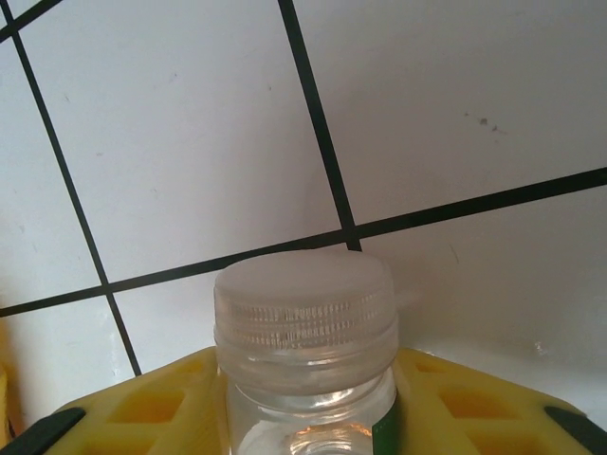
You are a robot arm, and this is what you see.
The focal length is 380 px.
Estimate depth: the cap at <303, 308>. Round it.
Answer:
It's roughly 7 cm from the lens.
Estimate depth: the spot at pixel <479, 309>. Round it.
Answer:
It's roughly 10 cm from the lens.
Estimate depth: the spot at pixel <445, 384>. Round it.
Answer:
It's roughly 7 cm from the lens.
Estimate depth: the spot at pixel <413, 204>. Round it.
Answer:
It's roughly 10 cm from the lens.
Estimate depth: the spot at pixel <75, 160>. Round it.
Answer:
It's roughly 14 cm from the lens.
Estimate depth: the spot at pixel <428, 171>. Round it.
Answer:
It's roughly 10 cm from the lens.
